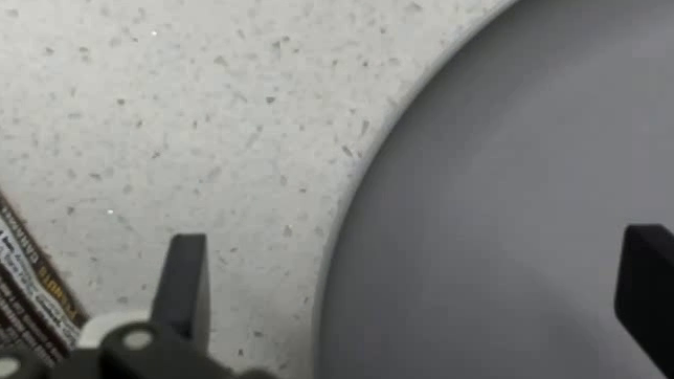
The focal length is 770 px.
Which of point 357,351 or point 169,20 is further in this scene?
point 357,351

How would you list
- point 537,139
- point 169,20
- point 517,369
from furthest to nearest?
point 517,369 → point 537,139 → point 169,20

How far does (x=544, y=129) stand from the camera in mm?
240

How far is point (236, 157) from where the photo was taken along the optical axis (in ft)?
0.76

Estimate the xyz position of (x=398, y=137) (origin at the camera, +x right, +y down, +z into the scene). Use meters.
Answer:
(0.018, -0.016, 0.232)

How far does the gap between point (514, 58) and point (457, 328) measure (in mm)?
89

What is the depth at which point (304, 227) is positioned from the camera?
0.24m

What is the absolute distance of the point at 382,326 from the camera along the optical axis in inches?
9.91

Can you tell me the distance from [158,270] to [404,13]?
0.11m

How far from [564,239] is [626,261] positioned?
8.8cm

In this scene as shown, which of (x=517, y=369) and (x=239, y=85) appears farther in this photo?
(x=517, y=369)

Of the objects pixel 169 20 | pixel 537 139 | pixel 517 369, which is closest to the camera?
pixel 169 20

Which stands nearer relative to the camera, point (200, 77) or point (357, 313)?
point (200, 77)

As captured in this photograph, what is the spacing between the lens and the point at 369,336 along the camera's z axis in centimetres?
25.2

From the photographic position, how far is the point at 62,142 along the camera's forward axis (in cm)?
22.4

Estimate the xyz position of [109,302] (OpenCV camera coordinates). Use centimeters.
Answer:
(-7.3, 3.6, 24.2)

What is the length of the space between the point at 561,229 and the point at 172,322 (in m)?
0.16

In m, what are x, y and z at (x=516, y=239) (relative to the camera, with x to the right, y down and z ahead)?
(0.056, 0.016, 0.250)

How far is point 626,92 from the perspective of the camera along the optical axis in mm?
240

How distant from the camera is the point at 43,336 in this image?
21.5 centimetres

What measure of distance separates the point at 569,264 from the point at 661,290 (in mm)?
107

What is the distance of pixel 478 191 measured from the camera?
0.24 metres
